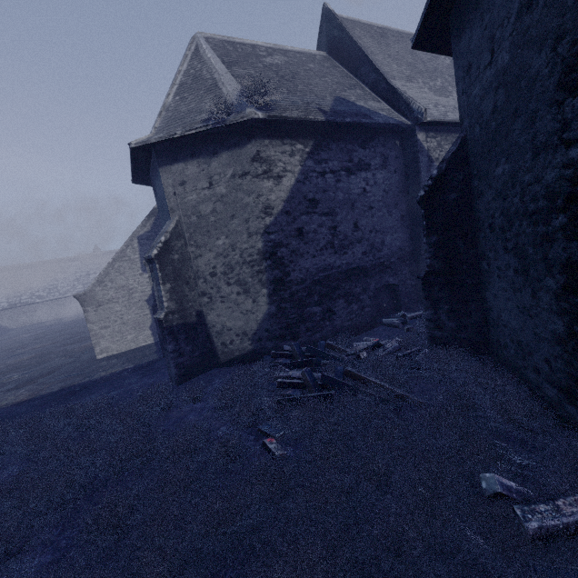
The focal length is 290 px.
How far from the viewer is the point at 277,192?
28.3ft

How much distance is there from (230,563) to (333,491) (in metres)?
1.40

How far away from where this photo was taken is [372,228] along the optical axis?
412 inches

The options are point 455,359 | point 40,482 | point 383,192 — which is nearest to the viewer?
point 40,482

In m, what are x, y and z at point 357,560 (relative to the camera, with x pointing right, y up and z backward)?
(0.72, -2.84, -3.05)

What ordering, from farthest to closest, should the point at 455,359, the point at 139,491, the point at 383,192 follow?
1. the point at 383,192
2. the point at 455,359
3. the point at 139,491

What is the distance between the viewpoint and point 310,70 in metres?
11.3

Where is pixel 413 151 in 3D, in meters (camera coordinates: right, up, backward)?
(4.57, 5.05, -10.68)

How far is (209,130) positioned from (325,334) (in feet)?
23.6

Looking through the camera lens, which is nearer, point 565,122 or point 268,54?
point 565,122

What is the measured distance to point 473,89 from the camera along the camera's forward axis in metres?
5.32

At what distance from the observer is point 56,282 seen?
144ft

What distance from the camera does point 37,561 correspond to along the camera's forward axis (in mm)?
3939

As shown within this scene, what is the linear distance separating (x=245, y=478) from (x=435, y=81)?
54.2 ft

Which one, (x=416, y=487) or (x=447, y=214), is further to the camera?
(x=447, y=214)

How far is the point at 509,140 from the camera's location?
4.45m

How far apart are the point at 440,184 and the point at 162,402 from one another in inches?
336

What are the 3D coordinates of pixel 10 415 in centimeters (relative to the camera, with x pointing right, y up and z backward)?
(-885, -402, -920)

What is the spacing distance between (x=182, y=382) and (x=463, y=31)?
10703 millimetres

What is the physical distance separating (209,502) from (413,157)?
463 inches

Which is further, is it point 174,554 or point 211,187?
point 211,187

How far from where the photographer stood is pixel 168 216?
31.4ft

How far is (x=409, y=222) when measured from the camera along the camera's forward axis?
11.5 m
